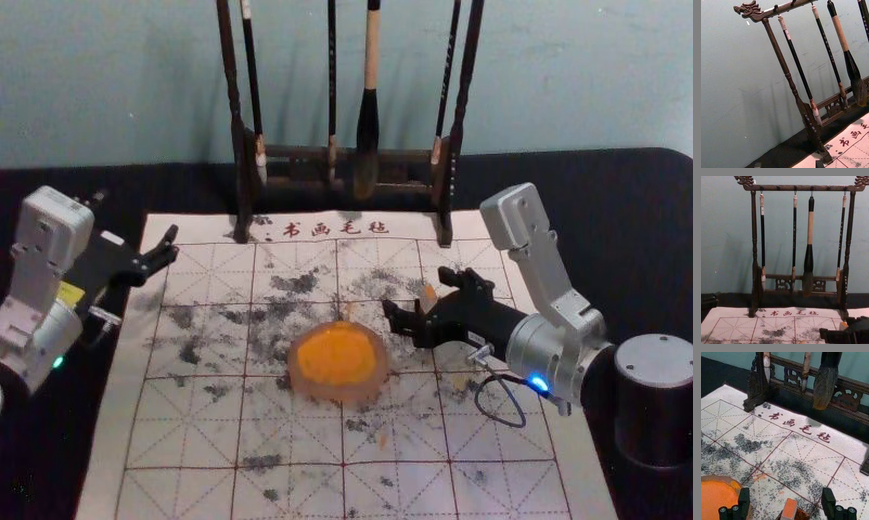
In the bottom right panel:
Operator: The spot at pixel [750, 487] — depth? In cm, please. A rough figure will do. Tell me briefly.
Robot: 25 centimetres or so.
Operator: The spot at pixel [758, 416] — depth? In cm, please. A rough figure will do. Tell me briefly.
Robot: 36 centimetres or so.
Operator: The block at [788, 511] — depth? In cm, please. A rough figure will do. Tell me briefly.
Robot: 15 centimetres or so.
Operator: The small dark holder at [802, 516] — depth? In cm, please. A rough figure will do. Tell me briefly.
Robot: 18 centimetres or so.
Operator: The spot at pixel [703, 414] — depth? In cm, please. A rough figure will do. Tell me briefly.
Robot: 37 centimetres or so.
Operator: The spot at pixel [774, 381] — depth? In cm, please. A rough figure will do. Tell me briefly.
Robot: 34 centimetres or so.
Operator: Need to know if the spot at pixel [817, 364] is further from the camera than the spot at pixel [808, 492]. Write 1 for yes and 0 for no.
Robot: 1
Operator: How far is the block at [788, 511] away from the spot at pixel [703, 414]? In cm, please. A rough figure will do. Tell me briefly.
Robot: My estimate is 30 centimetres.
